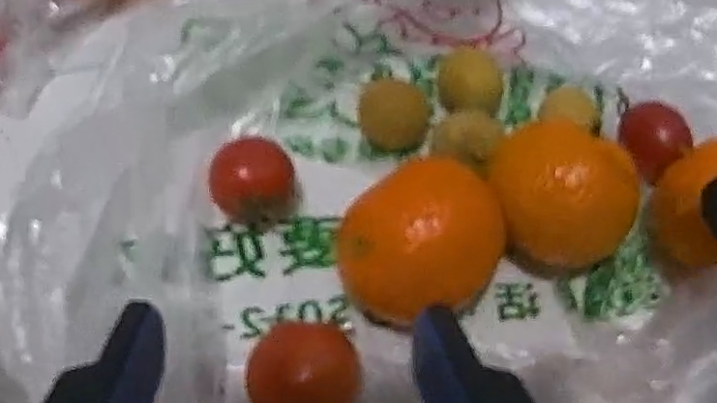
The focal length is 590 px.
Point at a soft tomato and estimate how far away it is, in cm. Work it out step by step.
Location: (304, 379)
Edge pixels: (244, 379), (363, 379)
Size in the image = 363 - 244 = 119 px
Physical size ~ 2.8 cm
Distance from the camera = focal length * physical size / size in the image = 590 * 2.8 / 119 = 13.9 cm
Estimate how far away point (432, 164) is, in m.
0.147
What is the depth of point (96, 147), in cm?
18.0
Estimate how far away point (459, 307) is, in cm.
14.6
